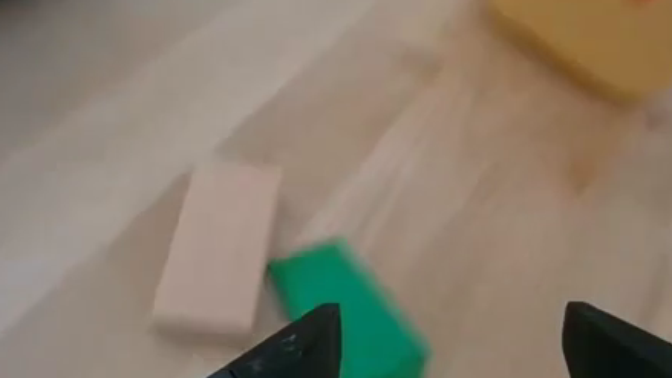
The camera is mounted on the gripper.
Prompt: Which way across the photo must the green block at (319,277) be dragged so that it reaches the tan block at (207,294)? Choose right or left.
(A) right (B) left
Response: B

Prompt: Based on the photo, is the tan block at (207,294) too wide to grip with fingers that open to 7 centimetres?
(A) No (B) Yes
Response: A

